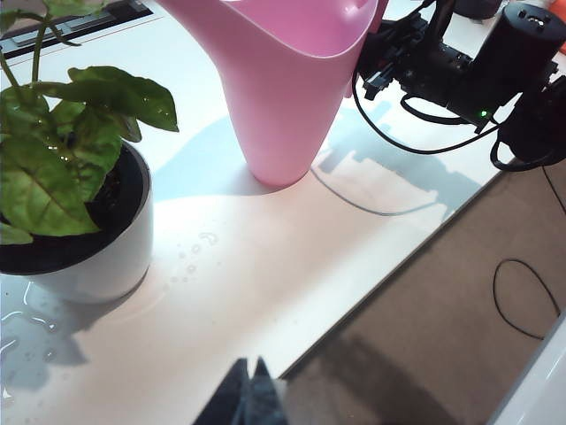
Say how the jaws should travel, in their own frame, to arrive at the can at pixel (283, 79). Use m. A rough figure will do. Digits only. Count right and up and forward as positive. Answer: (+0.00, +0.02, +0.27)
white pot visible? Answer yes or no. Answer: Yes
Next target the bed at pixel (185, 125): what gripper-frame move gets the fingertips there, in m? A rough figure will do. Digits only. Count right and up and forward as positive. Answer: Not in this picture
